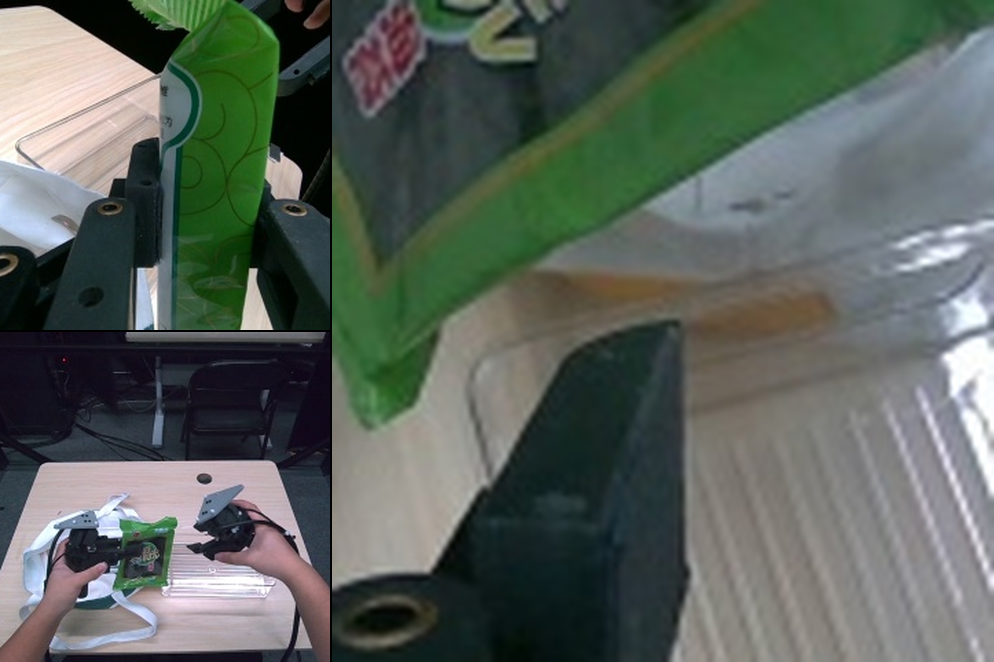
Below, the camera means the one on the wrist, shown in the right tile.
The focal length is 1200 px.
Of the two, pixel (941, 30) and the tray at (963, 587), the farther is the tray at (963, 587).
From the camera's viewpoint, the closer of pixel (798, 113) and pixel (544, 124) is pixel (798, 113).
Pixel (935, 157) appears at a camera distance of 24.2 centimeters.
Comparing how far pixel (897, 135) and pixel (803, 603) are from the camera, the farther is pixel (803, 603).
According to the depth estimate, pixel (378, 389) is 19.7 centimeters from the camera.
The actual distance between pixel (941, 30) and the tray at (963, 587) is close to 21.5 centimeters.
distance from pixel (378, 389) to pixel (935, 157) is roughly 11.9 centimeters
